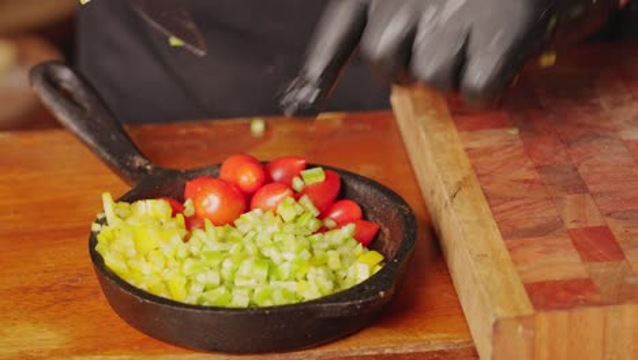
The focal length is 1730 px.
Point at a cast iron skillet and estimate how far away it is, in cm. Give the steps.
Pixel: (225, 319)
Opposite edges: (32, 82), (367, 325)
Apparent size = √((367 − 32)² + (325 − 82)²) = 414 px
Physical size ≈ 20.0 cm
Distance = focal length × physical size / apparent size = 1730 × 20.0 / 414 = 83.6 cm
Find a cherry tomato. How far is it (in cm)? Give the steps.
Pixel: (216, 199)
Opposite edges: (187, 184), (241, 213)
Apparent size = √((241 − 187)² + (213 − 184)²) = 61 px
Physical size ≈ 3.2 cm
Distance = focal length × physical size / apparent size = 1730 × 3.2 / 61 = 90.8 cm
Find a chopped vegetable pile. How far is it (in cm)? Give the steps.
Pixel: (243, 236)
Opposite edges: (96, 247), (376, 231)
Apparent size = √((376 − 96)² + (247 − 231)²) = 280 px
Physical size ≈ 14.3 cm
Distance = focal length × physical size / apparent size = 1730 × 14.3 / 280 = 88.4 cm
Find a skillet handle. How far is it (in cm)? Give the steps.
Pixel: (89, 119)
Opposite edges: (38, 64), (143, 177)
Apparent size = √((143 − 38)² + (177 − 64)²) = 154 px
Physical size ≈ 8.9 cm
Distance = focal length × physical size / apparent size = 1730 × 8.9 / 154 = 100.0 cm
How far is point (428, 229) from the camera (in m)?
0.955
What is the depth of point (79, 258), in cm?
92.9
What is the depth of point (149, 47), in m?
1.216
